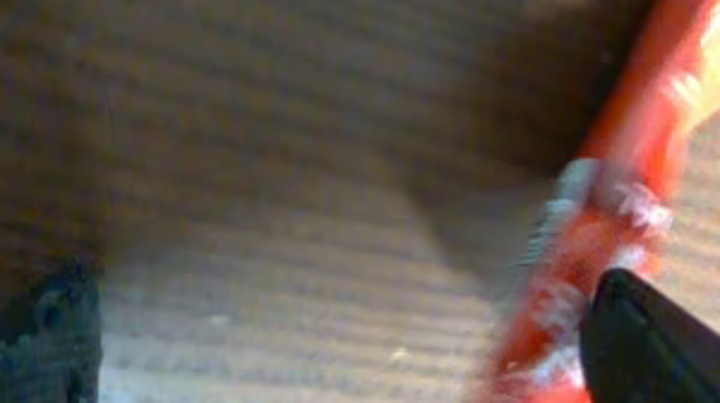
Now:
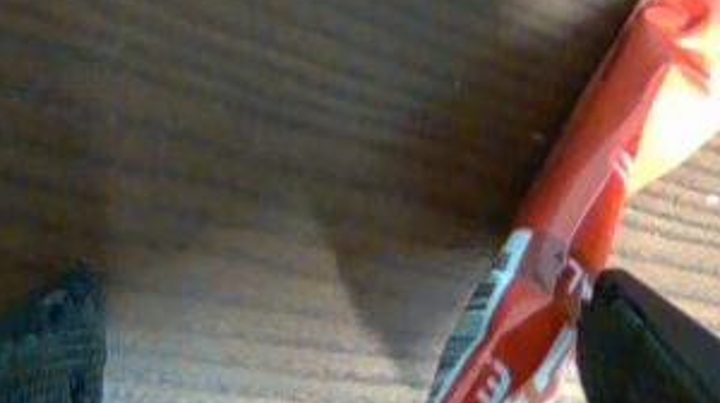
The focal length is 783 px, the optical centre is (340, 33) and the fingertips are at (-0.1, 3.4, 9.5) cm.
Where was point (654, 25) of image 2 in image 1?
out of view
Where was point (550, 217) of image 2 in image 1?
[611, 144]
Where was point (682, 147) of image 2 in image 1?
out of view
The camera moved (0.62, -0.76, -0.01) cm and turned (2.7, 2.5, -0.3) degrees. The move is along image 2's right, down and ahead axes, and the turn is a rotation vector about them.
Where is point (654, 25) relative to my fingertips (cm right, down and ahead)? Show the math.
In image 1: out of view, so can't triangulate
Depth ≈ 14.2 cm
Right of the camera = (x − centre x) × depth / focal length = (654 − 340) × 14.2 / 783 = 5.7 cm
Down from the camera = (y − centre y) × depth / focal length = (25 − 33) × 14.2 / 783 = -0.1 cm
From the fingertips = (right, down, depth) − fingertips = (5.7, -0.1, 14.2) − (-0.1, 3.4, 9.5) = (5.8, -3.5, 4.7) cm
Between the fingers? no
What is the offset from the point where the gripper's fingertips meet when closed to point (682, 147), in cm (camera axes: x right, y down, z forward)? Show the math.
In image 1: out of view, so can't triangulate
Depth ≈ 14.3 cm
Right of the camera = (x − centre x) × depth / focal length = (682 − 340) × 14.3 / 783 = 6.2 cm
Down from the camera = (y − centre y) × depth / focal length = (147 − 33) × 14.3 / 783 = 2.1 cm
From the fingertips = (right, down, depth) − fingertips = (6.2, 2.1, 14.3) − (-0.1, 3.4, 9.5) = (6.3, -1.3, 4.8) cm
Between the fingers? no
